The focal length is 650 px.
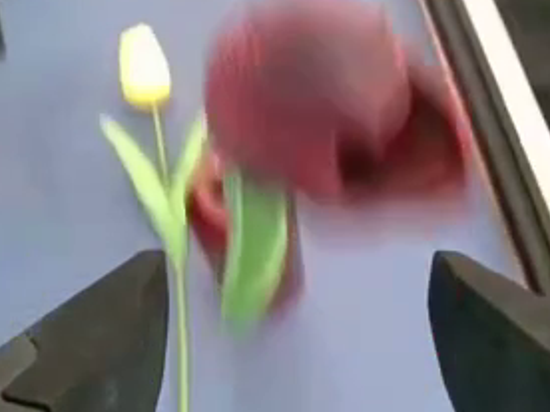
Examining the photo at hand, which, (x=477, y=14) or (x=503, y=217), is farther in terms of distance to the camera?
(x=477, y=14)

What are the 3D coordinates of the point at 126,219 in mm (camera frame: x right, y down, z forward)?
(-97, 9, 416)

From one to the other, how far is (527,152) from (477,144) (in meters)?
0.032

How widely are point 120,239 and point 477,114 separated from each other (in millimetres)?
242

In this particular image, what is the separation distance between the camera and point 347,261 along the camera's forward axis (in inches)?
15.58

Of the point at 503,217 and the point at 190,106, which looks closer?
the point at 503,217

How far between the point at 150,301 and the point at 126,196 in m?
0.346

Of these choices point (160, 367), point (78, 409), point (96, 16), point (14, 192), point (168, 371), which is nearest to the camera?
point (78, 409)

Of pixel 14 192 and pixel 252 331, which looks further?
pixel 14 192

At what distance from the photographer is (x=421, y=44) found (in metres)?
0.449

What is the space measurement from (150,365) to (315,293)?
30.4cm

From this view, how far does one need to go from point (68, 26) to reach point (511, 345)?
0.468 meters

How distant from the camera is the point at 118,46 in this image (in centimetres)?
46.9

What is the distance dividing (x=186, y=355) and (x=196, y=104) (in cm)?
17.1

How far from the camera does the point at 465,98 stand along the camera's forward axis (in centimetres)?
42.1

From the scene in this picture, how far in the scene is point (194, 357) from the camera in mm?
380

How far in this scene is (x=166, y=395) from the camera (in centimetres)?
37.2

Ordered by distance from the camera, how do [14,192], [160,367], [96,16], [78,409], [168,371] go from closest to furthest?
[78,409] < [160,367] < [168,371] < [14,192] < [96,16]

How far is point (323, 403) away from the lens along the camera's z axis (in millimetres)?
366

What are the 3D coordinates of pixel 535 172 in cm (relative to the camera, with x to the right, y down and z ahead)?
(15.4, -2.0, 38.8)

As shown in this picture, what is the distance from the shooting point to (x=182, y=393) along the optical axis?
1.221 feet

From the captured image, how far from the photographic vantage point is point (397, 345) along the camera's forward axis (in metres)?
0.375

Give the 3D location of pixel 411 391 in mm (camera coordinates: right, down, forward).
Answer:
(75, 102, 365)
